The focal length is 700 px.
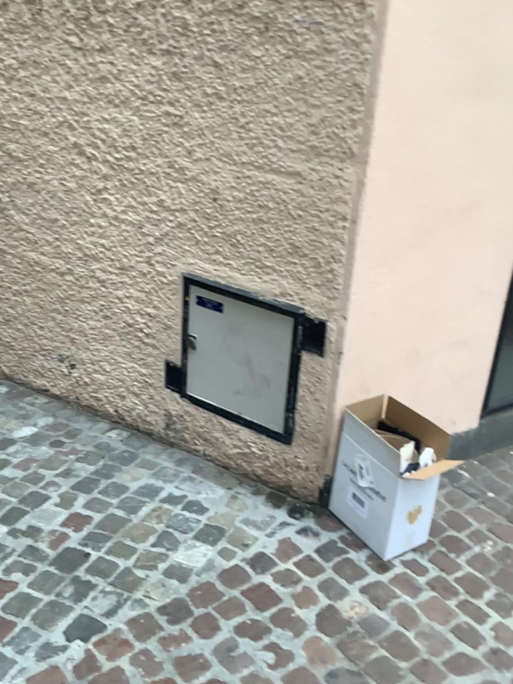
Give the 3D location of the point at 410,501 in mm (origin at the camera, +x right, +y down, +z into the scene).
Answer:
(492, 508, 2228)

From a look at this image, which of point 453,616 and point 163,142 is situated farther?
point 163,142

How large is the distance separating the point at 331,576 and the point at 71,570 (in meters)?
0.82

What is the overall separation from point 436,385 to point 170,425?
3.60ft

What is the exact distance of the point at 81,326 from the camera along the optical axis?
3.06 m

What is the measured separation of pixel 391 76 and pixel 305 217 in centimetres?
50

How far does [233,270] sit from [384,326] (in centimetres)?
57

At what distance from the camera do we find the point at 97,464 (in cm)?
280

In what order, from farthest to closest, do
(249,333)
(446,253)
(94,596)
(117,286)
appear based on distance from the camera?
(117,286) > (249,333) > (446,253) > (94,596)

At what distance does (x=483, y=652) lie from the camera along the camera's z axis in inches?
79.7

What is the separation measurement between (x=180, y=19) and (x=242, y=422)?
1.43 meters

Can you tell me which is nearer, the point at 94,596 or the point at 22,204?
the point at 94,596

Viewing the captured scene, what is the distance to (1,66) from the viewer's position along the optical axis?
2811mm

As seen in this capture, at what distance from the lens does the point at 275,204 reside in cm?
228

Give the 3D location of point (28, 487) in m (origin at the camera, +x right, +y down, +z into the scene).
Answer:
(-0.85, 0.54, 2.63)

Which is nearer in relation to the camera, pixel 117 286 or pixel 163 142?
pixel 163 142

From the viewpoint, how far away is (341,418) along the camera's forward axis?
2438 millimetres

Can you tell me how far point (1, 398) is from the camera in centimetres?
332

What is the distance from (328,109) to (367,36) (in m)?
0.23

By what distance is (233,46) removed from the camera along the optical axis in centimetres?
219

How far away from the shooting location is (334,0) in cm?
196

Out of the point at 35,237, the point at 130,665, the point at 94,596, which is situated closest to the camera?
the point at 130,665

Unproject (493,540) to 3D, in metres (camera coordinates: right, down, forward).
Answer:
(0.85, 0.71, 2.50)
